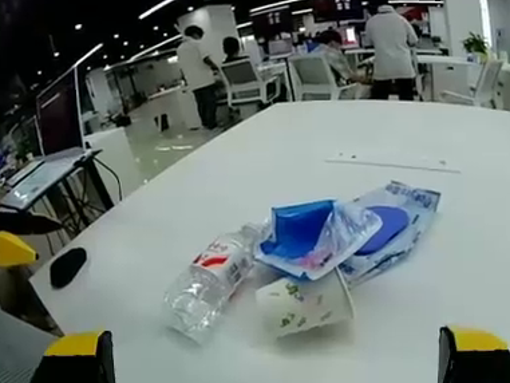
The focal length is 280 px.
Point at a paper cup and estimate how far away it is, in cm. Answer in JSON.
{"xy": [303, 303], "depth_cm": 24.0}
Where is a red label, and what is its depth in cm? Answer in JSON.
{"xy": [216, 260], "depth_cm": 30.8}
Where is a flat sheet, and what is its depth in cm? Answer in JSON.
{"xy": [390, 161], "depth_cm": 54.6}
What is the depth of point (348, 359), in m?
0.232
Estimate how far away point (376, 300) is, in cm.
28.2
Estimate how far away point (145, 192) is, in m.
0.658
